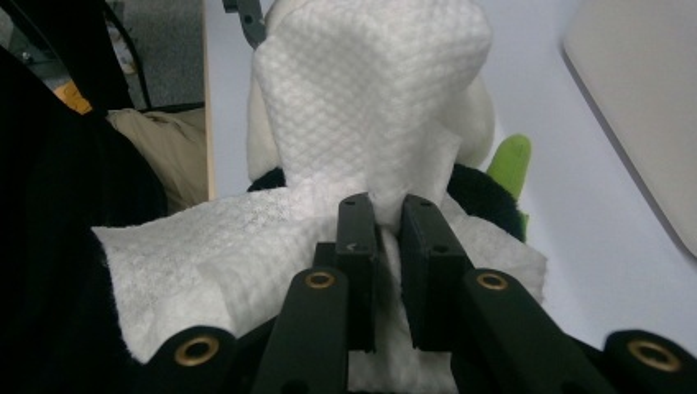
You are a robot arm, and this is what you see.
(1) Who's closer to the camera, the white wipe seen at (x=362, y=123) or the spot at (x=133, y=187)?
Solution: white wipe seen at (x=362, y=123)
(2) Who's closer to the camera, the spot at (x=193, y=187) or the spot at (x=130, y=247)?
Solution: spot at (x=130, y=247)
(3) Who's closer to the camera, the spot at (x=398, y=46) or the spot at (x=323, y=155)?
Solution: spot at (x=398, y=46)
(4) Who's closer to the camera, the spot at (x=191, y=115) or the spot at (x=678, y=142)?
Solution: spot at (x=678, y=142)
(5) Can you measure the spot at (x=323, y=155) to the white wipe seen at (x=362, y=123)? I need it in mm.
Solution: 20
